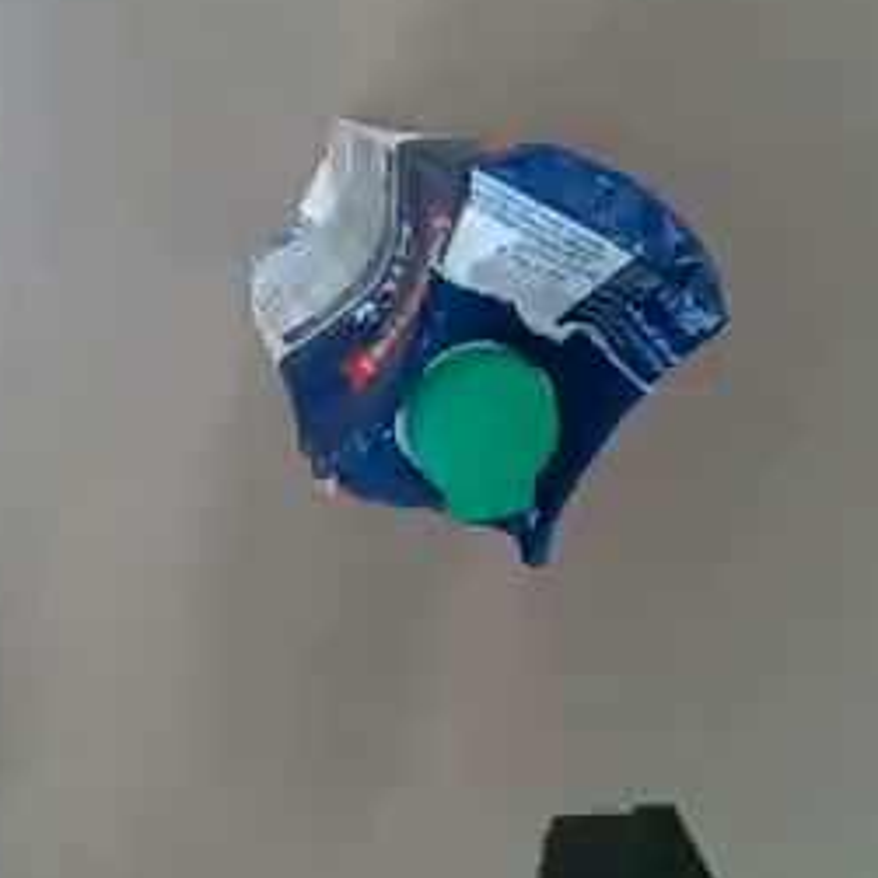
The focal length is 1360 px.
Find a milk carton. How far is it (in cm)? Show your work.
Location: (480, 355)
Endpoints: (366, 497), (573, 152)
Size in pixels = sqrt((573 - 366)**2 + (497 - 152)**2) = 402 px
Actual size ~ 8.6 cm
Distance from the camera = focal length * actual size / size in pixels = 1360 * 8.6 / 402 = 29.1 cm
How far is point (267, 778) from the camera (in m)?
0.498
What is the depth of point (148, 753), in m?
0.490
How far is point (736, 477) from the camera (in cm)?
49.5
